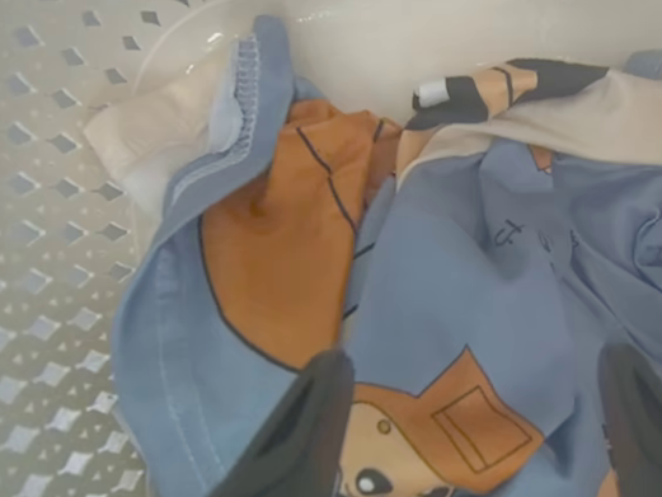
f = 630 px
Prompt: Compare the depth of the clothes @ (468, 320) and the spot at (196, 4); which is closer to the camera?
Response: clothes @ (468, 320)

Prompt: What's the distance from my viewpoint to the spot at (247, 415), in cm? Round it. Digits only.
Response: 16

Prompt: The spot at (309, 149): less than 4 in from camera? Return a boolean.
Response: false

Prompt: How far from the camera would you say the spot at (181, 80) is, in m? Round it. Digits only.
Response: 0.22

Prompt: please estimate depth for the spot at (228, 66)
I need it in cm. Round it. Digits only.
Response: 21

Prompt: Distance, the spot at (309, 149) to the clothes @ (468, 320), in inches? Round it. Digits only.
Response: 3

